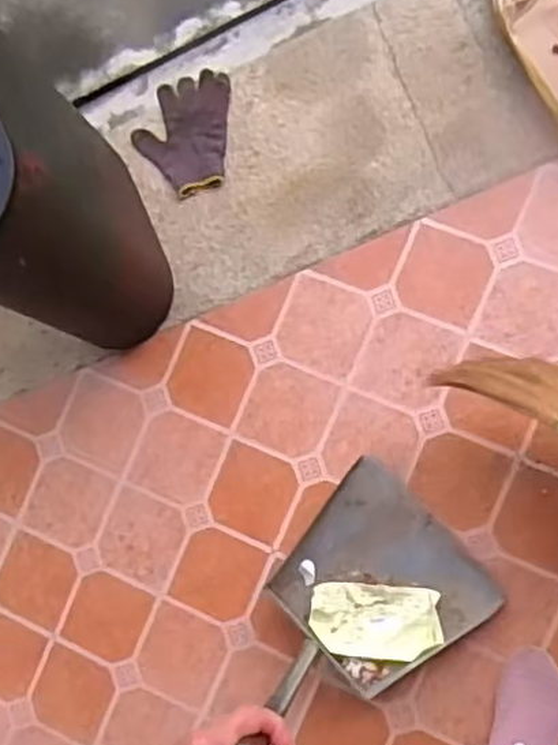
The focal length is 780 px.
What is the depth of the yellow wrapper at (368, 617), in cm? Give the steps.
Opposite edges: (307, 621), (444, 633)
Physical size ≈ 19.9 cm
Size in pixels = √((444 - 307)² + (633 - 621)²) = 138 px
Depth = focal length · physical size / size in pixels = 780 · 19.9 / 138 = 112.5 cm
